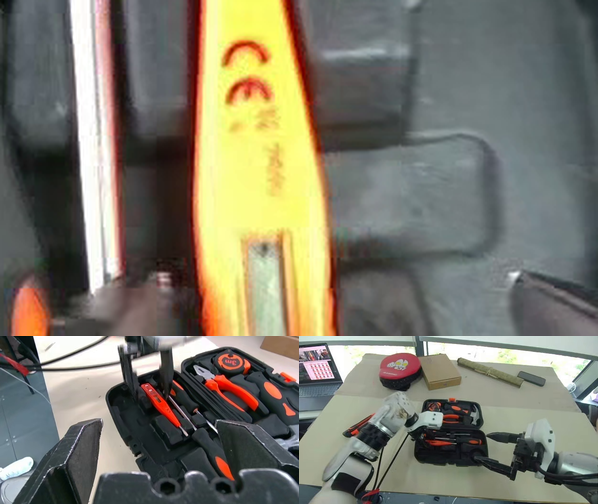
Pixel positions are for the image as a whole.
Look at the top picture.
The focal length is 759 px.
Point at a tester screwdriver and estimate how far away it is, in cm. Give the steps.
Pixel: (262, 277)
Endpoints: (196, 225), (327, 216)
Apparent size = sqrt((327 - 196)^2 + (225 - 216)^2) = 131 px
Physical size: about 1.8 cm
Depth = focal length * physical size / apparent size = 759 * 1.8 / 131 = 10.4 cm
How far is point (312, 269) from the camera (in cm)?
10.2
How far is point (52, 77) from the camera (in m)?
0.102
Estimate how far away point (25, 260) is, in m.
0.098
